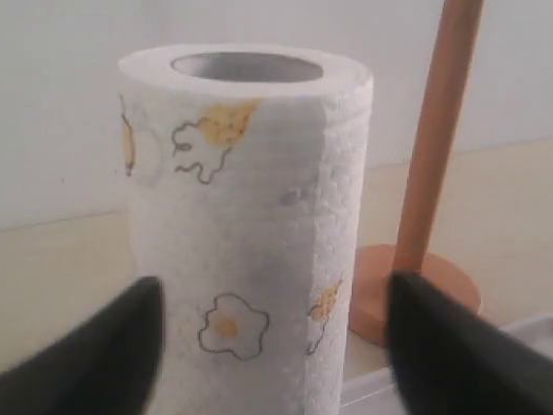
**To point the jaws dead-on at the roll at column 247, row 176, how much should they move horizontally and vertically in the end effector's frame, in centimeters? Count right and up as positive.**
-0.9, 2.7

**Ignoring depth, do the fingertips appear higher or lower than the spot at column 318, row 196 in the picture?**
lower

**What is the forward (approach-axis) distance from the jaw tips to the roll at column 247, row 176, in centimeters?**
3.4

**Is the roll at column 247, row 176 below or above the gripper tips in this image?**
above

